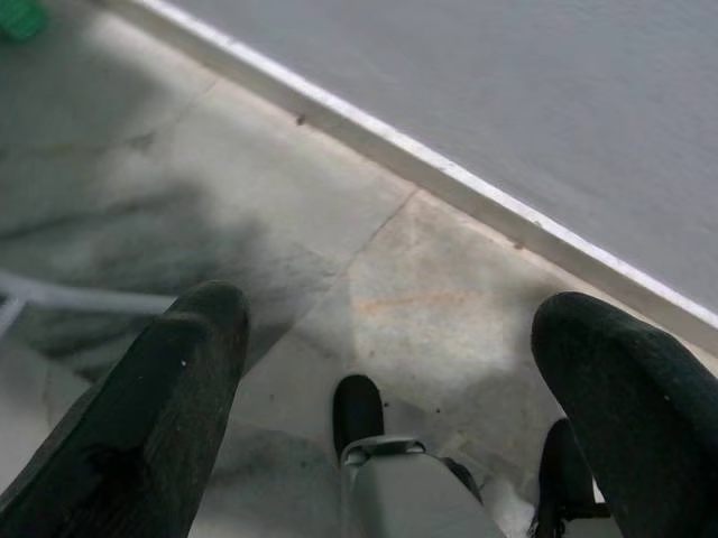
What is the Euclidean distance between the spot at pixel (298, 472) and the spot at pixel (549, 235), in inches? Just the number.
18.9

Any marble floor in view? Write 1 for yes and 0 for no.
1

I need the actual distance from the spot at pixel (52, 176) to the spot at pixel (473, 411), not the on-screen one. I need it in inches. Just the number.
33.5

